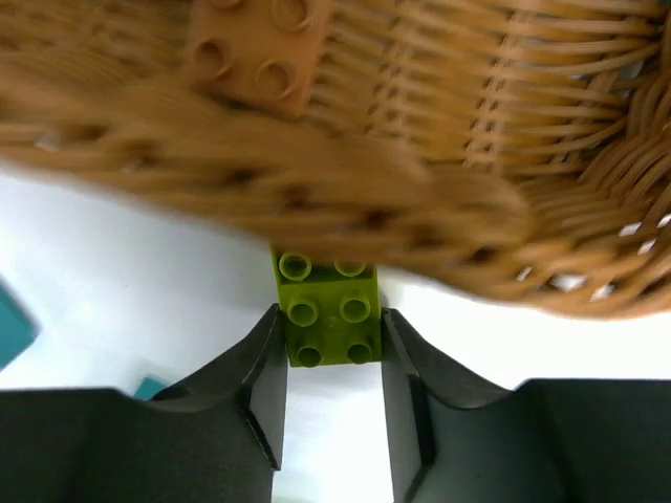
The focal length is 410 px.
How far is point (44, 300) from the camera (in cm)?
15.3
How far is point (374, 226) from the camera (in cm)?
7.9
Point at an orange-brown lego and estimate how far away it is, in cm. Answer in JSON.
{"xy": [253, 49], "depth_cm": 10.1}
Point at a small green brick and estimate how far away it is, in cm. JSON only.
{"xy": [329, 304], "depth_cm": 13.1}
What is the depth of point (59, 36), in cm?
11.2
